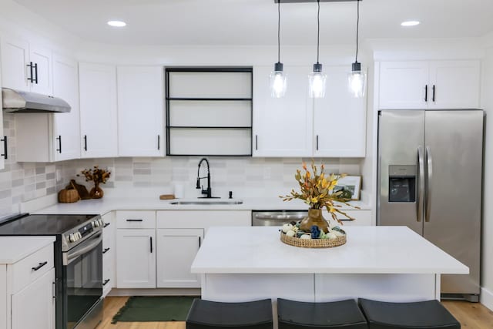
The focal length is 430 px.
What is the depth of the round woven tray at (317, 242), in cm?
251.8
